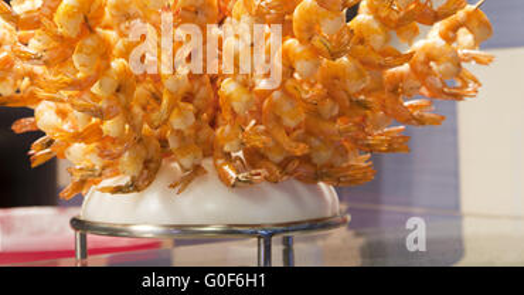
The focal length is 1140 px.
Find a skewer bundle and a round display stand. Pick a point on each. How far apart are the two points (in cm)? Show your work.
Skewer bundle: at (197, 90), depth ≈ 97.7 cm
Round display stand: at (210, 212), depth ≈ 98.6 cm
Gap across the image ≈ 10.6 cm
Depth gap = 98.6 − 97.7 = 0.9 cm
Straight-line distance = √(gap across the image² + depth gap²) = √(10.6² + 0.9²) = 10.6 cm
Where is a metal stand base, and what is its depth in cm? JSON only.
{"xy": [207, 231], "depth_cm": 97.0}
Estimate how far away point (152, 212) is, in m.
0.998
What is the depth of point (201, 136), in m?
1.001
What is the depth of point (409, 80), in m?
1.056
